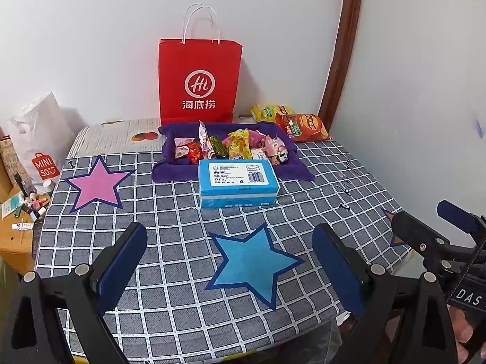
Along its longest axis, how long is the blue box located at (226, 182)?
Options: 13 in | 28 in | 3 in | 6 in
6 in
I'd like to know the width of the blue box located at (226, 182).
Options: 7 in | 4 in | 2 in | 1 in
4 in
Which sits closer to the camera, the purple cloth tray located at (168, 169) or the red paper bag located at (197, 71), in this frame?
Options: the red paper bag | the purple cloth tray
the purple cloth tray
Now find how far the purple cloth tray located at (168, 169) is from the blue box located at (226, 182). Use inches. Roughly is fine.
5 in
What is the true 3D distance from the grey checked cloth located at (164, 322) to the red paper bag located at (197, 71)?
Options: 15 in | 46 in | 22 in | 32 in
22 in
